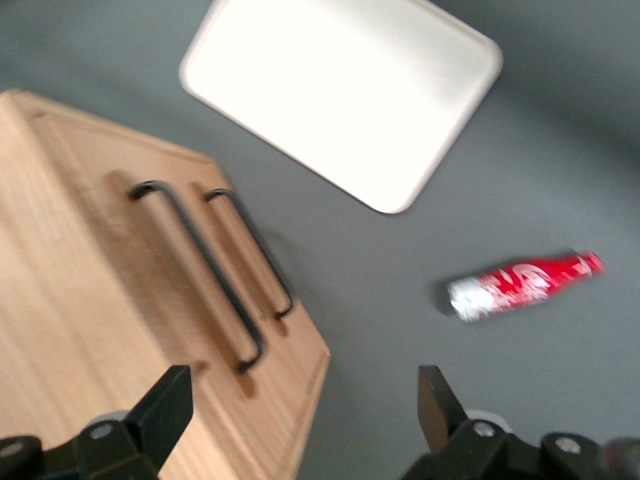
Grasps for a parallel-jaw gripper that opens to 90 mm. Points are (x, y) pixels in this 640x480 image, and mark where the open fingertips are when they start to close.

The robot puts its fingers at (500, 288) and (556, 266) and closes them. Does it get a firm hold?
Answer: No

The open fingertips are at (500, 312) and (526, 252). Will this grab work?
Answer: Yes

